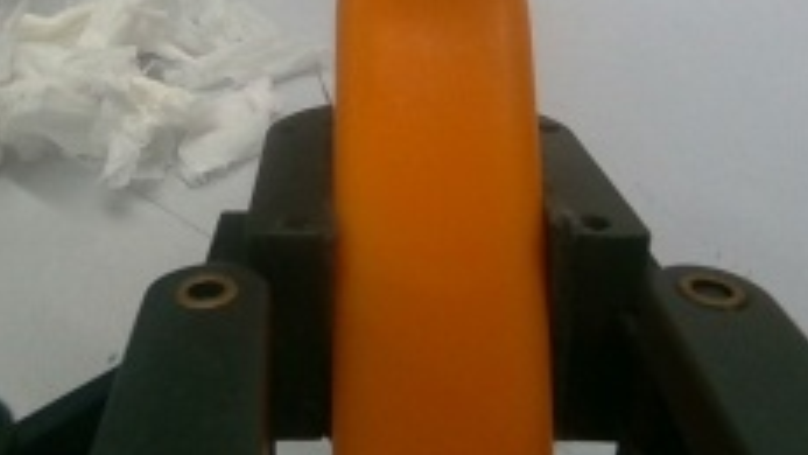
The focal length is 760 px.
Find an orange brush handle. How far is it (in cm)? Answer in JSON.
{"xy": [442, 418], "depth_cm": 7.2}
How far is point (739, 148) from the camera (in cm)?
24.3
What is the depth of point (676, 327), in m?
0.066
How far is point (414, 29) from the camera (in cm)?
8.6
